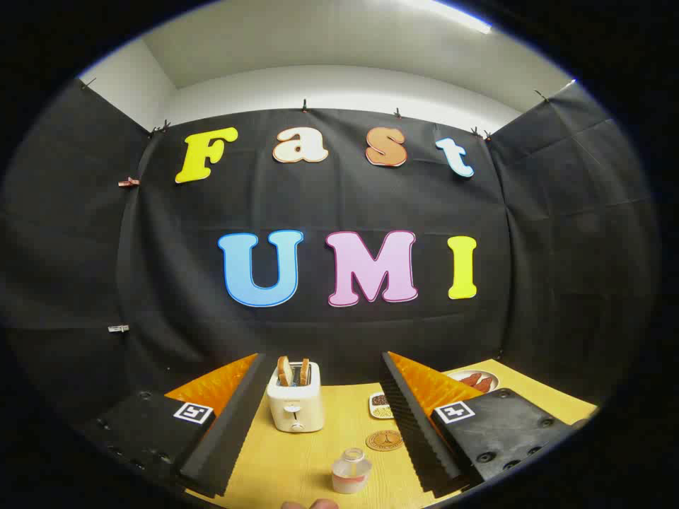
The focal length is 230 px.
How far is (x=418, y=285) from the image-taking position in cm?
84.0

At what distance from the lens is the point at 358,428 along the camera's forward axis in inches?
15.89

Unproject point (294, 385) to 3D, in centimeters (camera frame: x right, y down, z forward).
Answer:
(-10.0, 34.3, 44.3)

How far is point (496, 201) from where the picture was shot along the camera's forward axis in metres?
1.004

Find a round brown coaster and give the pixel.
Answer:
[384, 440]

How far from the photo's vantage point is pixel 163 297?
0.658 m

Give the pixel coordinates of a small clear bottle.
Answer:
(351, 470)

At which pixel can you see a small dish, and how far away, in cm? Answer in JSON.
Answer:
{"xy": [379, 409], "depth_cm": 47.4}

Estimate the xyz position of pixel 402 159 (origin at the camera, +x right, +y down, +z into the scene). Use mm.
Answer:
(281, -486, 926)

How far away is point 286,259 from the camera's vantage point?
0.765 m

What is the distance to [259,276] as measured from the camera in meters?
0.742

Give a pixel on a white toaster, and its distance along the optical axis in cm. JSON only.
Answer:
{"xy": [294, 403], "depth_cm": 38.1}

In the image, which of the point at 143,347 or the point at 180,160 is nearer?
the point at 143,347

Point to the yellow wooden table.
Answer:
(287, 459)

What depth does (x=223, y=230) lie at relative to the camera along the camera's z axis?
74.3 centimetres

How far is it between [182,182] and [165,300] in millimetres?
540

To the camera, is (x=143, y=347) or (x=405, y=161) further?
(x=405, y=161)

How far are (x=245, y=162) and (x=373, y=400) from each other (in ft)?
3.422

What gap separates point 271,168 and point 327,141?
0.278 m

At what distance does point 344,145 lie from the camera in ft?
2.904

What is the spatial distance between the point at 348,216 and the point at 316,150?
1.173 feet
